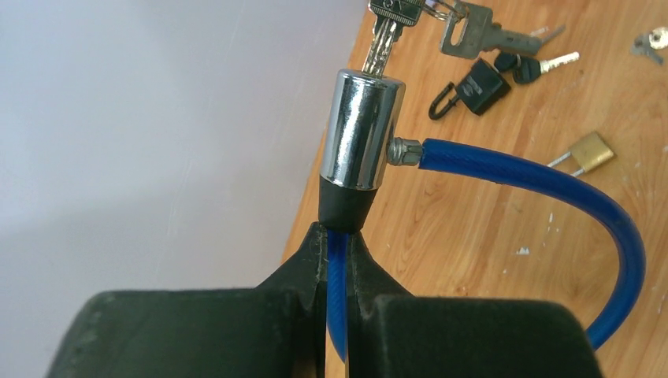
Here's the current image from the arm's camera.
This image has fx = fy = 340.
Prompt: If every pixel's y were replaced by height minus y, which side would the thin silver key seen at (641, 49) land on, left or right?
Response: Right.

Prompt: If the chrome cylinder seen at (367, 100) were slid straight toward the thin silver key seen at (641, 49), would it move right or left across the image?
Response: Right.

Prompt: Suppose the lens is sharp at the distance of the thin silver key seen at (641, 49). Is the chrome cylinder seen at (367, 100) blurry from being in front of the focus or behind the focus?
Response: In front of the focus.

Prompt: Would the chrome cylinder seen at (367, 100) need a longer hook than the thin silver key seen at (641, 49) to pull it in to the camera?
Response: No.

